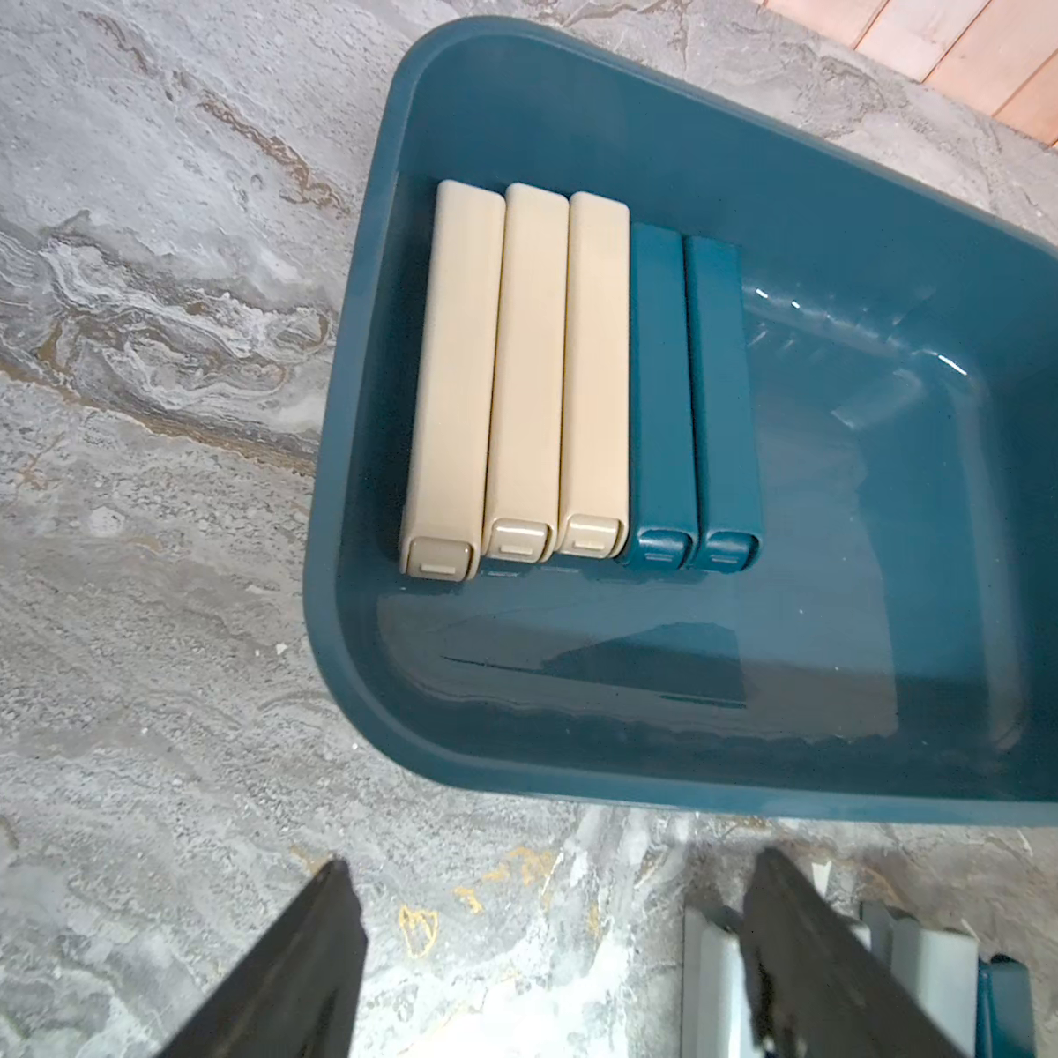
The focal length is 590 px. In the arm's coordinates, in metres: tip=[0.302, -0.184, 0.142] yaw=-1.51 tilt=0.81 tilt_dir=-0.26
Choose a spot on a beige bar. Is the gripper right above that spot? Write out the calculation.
Beige bar: at (460, 321)
Going straight down, the gripper lands at: (443, 793)
Error right in the picture ≈ -0.008 m (measured in the arm's xy plane; from this camera angle, the point appears right of the landing spot)
Error up in the picture ≈ 0.154 m
Picture right, in the arm's axes = (cos(yaw), sin(yaw)) = (cos(-1.51), sin(-1.51)) = (0.061, -0.998)
Picture up, in the arm's axes = (-sin(yaw), cos(yaw)) = (0.998, 0.061)
Move = error right · picture right + error up · picture up = -0.008 · (0.061, -0.998) + 0.154 · (0.998, 0.061) = (0.153, 0.017) m
New position = tip + move = (0.302, -0.184) + (0.153, 0.017) = (0.455, -0.167) m
Distance to move = √(0.153² + 0.017²) = 0.154 m
Lined up (within 0.02 m)? 0.154 ≥ 0.02, so no
